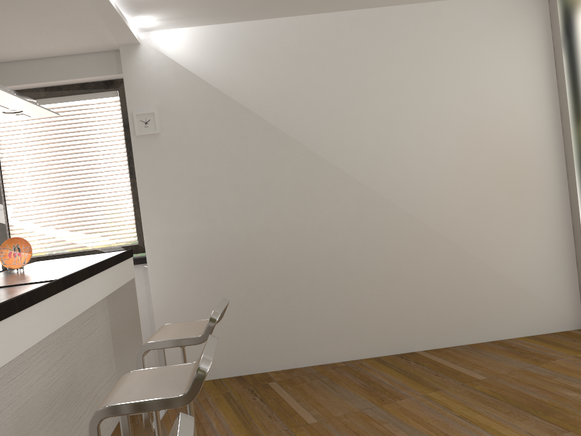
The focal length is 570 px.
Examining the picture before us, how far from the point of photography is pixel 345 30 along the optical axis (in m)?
4.44

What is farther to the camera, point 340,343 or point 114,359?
point 340,343

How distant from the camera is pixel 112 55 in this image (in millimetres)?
4443

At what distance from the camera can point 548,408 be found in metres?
3.24

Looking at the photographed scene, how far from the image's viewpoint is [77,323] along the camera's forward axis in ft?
10.5

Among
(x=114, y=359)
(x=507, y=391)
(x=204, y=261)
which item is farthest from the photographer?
(x=204, y=261)

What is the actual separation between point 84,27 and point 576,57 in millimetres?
3558

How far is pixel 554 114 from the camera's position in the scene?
4.58 m

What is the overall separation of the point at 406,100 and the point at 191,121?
1.70 m

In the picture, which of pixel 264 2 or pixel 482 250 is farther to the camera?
pixel 482 250

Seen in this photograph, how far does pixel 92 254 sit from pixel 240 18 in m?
2.07

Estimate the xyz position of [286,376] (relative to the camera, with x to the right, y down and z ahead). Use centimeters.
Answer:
(-3, 121, 433)

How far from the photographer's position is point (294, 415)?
11.7 ft

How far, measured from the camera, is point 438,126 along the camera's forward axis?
4.52 metres

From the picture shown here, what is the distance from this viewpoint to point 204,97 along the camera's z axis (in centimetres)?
439

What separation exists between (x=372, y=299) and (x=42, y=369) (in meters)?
2.62

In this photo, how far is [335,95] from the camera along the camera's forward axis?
4.46 m

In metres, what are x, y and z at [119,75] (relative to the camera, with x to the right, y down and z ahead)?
(-1.36, -1.14, 4.48)

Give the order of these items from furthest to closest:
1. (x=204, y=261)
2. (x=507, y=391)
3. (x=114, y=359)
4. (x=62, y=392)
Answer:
1. (x=204, y=261)
2. (x=114, y=359)
3. (x=507, y=391)
4. (x=62, y=392)

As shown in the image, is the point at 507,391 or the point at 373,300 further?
the point at 373,300

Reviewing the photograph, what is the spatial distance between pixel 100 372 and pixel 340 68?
2818mm

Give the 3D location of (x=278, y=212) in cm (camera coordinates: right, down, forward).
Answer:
(-10, -4, 446)

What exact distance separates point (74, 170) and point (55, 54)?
3.04 ft
